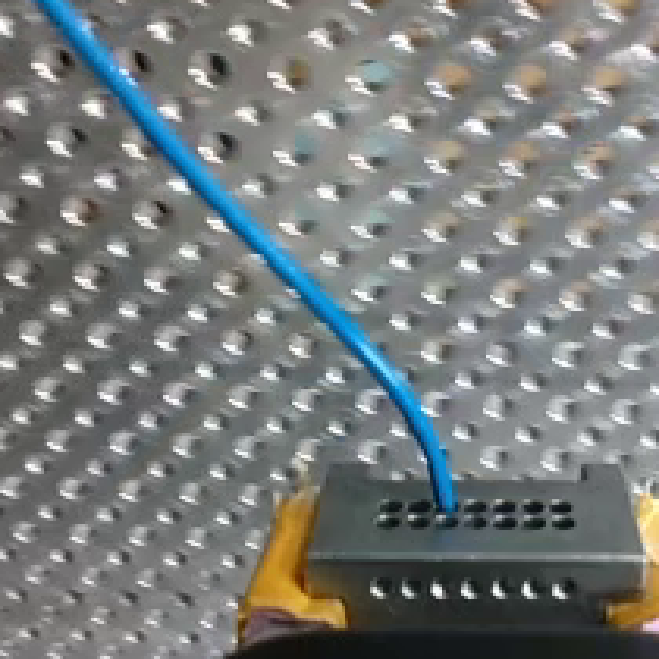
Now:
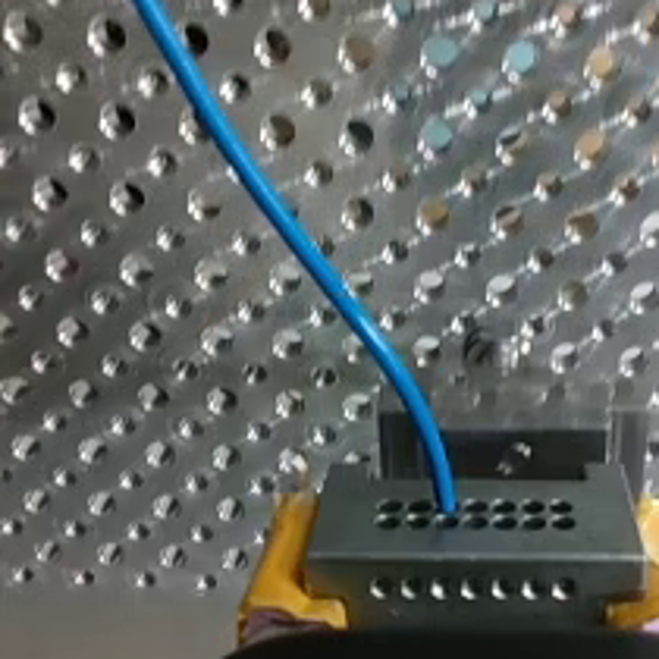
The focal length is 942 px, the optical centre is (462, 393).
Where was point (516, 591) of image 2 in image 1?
moved
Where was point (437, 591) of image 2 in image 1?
moved
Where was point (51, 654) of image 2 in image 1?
out of view
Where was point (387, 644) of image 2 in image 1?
on the gripper
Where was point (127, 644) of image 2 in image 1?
out of view
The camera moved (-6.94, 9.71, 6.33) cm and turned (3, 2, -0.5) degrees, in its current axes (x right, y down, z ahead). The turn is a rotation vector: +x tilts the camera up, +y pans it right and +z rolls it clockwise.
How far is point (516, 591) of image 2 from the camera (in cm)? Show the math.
Match in image 1: it moved, so can't triangulate
Depth by eye ≈ 11.3 cm
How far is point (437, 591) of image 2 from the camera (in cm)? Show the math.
Match in image 1: it moved, so can't triangulate
Depth by eye ≈ 11.4 cm
